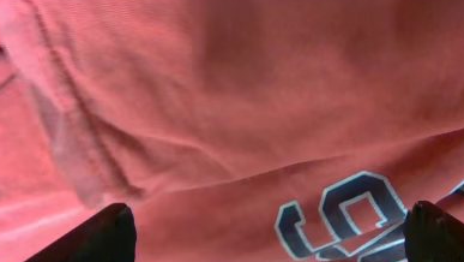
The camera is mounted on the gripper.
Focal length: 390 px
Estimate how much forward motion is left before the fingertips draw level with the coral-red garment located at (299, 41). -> about 51 mm
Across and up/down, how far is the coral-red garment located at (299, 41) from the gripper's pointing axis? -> right by 10 mm; up by 28 mm
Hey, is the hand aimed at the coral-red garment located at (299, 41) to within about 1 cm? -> no
